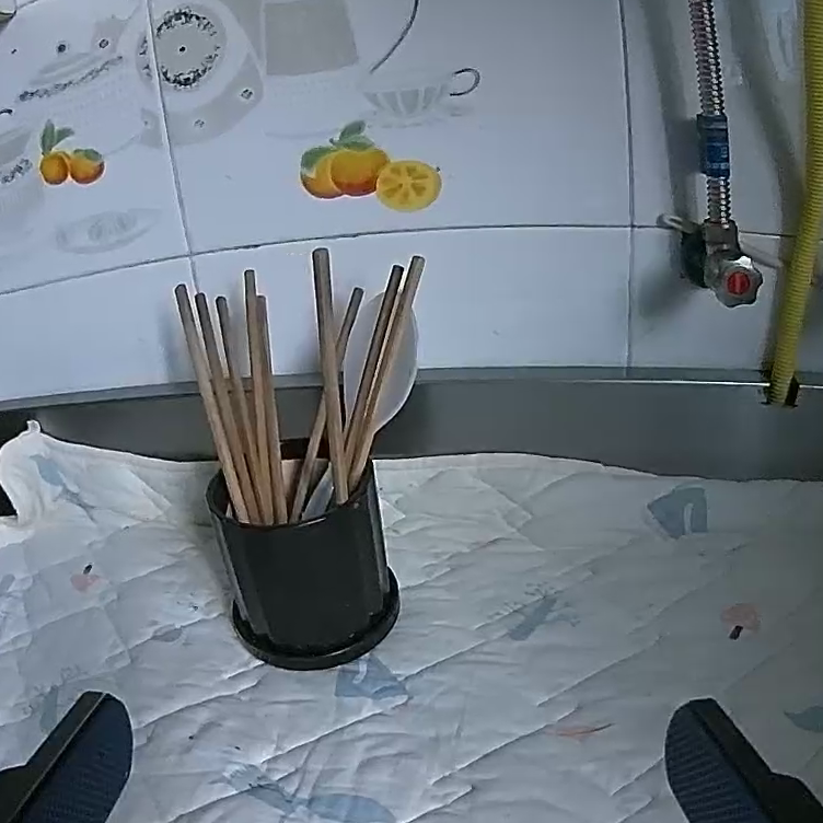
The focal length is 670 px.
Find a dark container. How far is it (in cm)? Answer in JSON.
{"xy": [315, 589], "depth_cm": 38.6}
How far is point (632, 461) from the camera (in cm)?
49.2
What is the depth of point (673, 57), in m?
0.348
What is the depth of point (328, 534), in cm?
37.0
